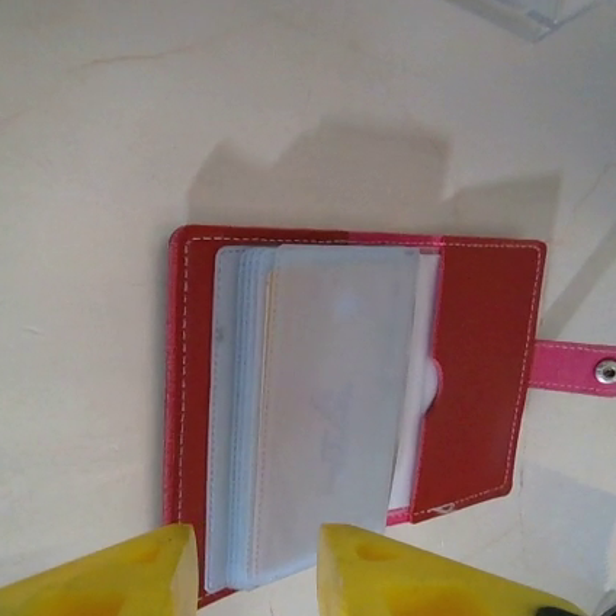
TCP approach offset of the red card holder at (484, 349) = 12 cm
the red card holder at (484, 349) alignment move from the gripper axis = right by 8 cm, down by 2 cm
